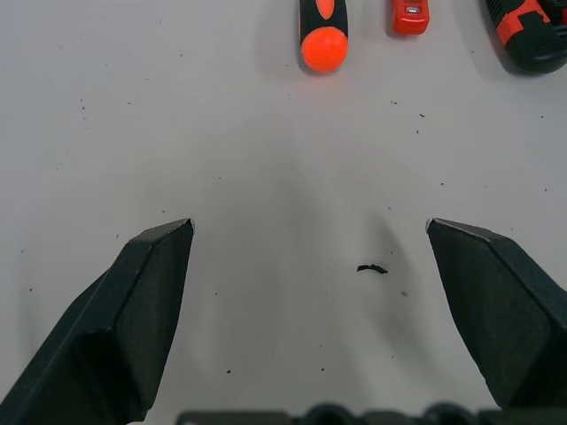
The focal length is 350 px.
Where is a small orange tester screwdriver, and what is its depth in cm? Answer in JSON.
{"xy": [323, 22], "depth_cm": 16.1}
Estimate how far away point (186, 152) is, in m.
0.154
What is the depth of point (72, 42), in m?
0.175
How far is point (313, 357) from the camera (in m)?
0.126
